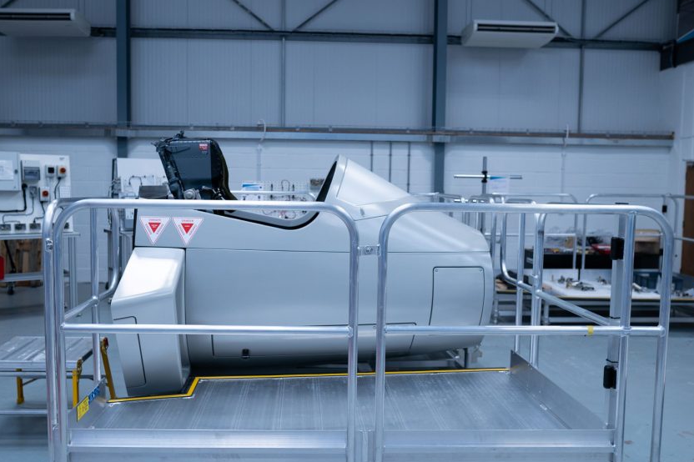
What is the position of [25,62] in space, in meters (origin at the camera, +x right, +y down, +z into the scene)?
(-5.30, -2.78, 9.22)

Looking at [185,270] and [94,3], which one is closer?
[185,270]

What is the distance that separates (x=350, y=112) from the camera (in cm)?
977

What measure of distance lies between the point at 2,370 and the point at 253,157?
255 inches

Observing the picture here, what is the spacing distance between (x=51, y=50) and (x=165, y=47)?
1.87 meters

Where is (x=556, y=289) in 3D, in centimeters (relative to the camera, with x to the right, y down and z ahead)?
(249, 70, 698)

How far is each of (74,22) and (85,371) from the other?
6.07 meters

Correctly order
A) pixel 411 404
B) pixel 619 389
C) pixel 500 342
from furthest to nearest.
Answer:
pixel 500 342 > pixel 411 404 > pixel 619 389

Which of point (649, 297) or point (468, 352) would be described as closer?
point (468, 352)

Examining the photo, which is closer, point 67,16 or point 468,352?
point 468,352

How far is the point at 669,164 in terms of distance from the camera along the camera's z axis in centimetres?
1016

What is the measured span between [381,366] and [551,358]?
3.73 meters

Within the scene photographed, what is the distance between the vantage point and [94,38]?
9.27 meters

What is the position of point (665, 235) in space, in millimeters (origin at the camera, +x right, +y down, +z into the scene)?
(1231, 18, 2295)

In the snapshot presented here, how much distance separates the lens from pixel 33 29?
868 cm

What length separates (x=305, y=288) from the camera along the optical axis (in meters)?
3.27

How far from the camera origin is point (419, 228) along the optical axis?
11.7ft

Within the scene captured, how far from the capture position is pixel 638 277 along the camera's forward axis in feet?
25.7

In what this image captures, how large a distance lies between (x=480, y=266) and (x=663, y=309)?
1.31 meters

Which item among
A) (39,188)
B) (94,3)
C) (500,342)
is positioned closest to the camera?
(500,342)

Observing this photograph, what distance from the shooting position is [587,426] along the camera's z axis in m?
2.60

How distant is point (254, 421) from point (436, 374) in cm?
125

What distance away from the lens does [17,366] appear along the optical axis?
3.36 metres
